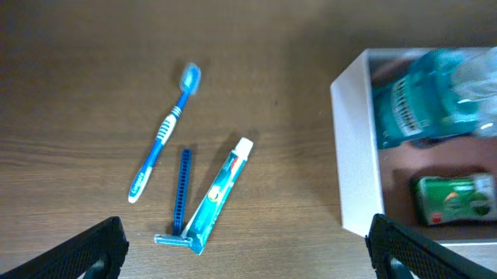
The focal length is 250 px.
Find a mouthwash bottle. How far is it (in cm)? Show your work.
Position in the image: (423, 108)
Opposite edges: (424, 56), (439, 137)
Size in the image = √((439 - 424)² + (137 - 56)²) = 82 px
True size ≈ 7.5 cm
Distance from the camera = focal length × true size / size in the image = 250 × 7.5 / 82 = 22.9 cm
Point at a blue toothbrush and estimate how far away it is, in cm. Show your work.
Position in the image: (190, 77)
Opposite edges: (135, 202), (197, 65)
Size in the image = √((197 - 135)² + (202 - 65)²) = 150 px
True size ≈ 18.5 cm
Distance from the camera = focal length × true size / size in the image = 250 × 18.5 / 150 = 30.8 cm
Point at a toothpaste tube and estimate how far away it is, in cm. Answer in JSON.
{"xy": [197, 229], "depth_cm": 29.4}
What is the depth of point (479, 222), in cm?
29.4
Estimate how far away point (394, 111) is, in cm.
25.5
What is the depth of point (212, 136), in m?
0.33
